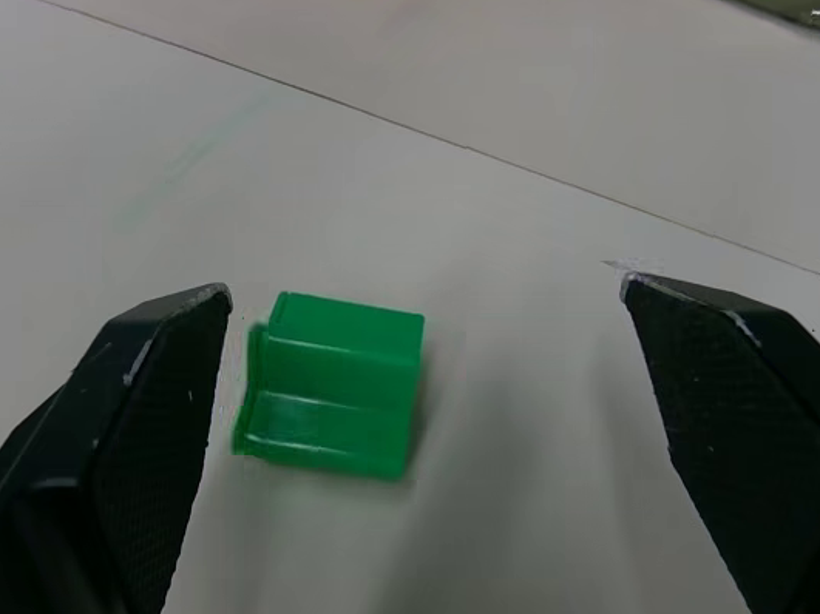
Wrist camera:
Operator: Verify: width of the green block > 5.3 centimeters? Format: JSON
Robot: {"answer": false}
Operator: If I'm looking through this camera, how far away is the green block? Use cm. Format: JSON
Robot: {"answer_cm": 11.2}
